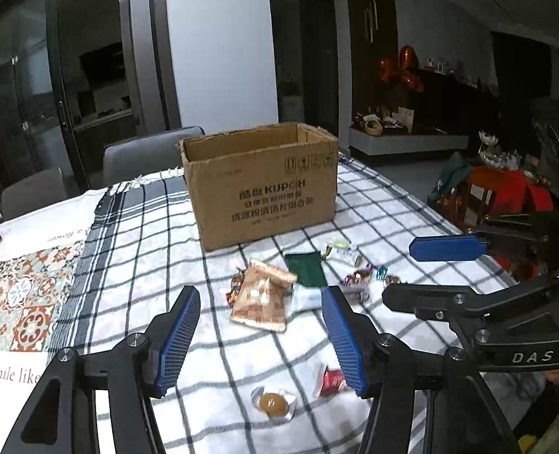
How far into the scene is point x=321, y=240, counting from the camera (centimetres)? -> 40.8 cm
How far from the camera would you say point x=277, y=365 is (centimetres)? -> 23.8 cm
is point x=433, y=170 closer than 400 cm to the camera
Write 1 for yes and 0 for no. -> 1
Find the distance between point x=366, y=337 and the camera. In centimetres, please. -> 8.1 cm
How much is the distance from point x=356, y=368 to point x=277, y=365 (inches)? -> 7.7 in
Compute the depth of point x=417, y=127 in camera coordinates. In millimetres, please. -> 2503 mm
